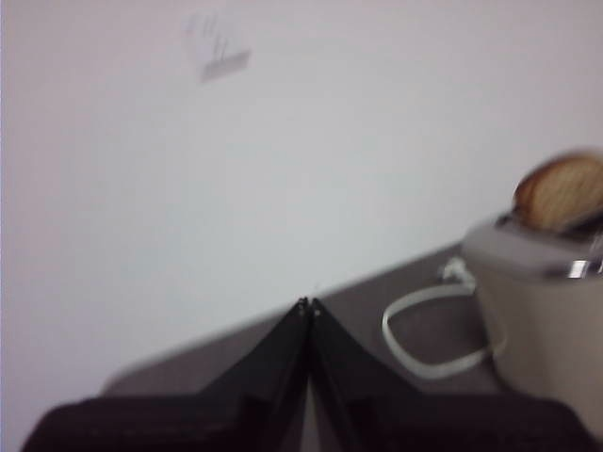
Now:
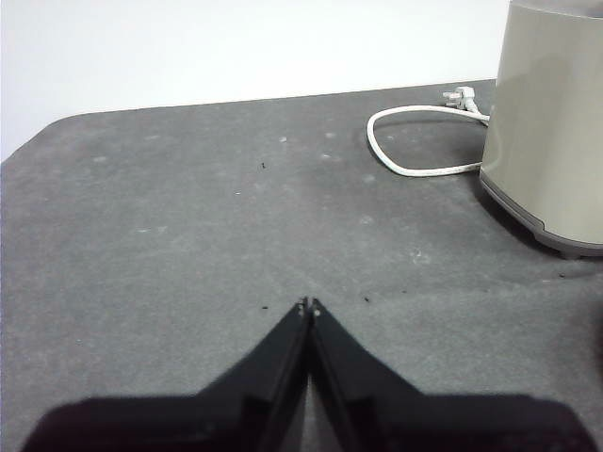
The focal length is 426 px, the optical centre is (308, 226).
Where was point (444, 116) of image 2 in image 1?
[445, 291]
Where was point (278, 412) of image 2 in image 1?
on the gripper
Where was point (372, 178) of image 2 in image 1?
hidden
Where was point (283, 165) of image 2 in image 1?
hidden
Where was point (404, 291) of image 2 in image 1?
out of view
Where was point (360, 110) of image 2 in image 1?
[371, 301]
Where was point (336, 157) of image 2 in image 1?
hidden
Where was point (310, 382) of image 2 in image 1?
on the gripper
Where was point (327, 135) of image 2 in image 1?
hidden
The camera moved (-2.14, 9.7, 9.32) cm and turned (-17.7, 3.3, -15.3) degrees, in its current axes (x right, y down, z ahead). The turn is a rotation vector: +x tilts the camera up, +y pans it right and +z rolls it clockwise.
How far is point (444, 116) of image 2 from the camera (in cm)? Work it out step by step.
Same point in image 1: (445, 291)
Lens distortion: small
Without the rotation = (445, 291) rotated by (17.7, -3.3, 15.3) degrees = (413, 190)
Parallax in y = 190 − 116 = 74 px
Pixels from centre = 190 − 226 = -36 px
Depth = (focal length × move down − pixels from centre × move ahead) ÷ parallax = (426 × 9.7 − (-36) × 9.32) ÷ 74 = (4132.2 − (-335.52)) ÷ 74 = 4467.72 ÷ 74 = 60.4 cm
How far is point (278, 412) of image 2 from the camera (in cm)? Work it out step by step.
Same point in image 1: it moves with the camera, so can't triangulate
Estimated depth ≈ 7.9 cm
